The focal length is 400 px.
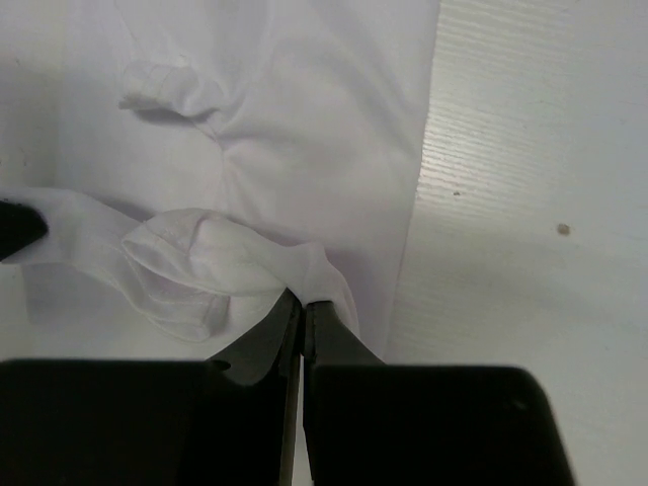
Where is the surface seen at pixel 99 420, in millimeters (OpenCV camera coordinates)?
(-18, 13, 31)

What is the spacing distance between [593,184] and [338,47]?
0.145 metres

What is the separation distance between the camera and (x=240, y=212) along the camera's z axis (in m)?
0.220

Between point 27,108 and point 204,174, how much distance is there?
119 millimetres

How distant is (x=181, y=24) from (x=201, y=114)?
53mm

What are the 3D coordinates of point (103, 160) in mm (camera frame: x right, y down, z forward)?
(-131, -52, 233)

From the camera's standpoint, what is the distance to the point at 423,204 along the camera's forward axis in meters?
0.207

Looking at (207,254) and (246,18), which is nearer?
(207,254)

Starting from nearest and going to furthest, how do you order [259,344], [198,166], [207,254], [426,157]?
[259,344], [207,254], [426,157], [198,166]

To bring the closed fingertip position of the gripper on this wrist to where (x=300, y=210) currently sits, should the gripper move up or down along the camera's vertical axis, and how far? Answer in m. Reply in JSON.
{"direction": "up", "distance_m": 0.038}

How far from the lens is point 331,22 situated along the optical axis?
0.202 metres

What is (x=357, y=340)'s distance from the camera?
0.299 feet

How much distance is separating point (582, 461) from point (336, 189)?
7.74 inches

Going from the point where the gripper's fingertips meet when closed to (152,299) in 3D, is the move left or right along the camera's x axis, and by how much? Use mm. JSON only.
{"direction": "left", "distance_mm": 75}

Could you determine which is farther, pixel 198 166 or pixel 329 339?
pixel 198 166

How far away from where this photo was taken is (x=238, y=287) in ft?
0.562

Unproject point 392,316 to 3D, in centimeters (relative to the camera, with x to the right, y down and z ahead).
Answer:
(3.7, 3.7, 21.7)

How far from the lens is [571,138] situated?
0.191m

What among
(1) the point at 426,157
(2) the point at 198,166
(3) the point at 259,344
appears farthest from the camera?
(2) the point at 198,166

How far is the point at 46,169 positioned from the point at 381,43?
0.691ft

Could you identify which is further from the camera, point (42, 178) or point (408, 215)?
point (42, 178)

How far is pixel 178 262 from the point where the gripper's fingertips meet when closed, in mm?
65

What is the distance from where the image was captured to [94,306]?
0.247 meters

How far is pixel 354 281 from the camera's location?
0.217 metres

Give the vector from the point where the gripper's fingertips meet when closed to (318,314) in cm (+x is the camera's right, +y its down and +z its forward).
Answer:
(0.5, 0.1, -4.1)

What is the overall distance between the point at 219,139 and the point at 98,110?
0.259 ft

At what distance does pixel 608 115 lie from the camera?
18.7 cm
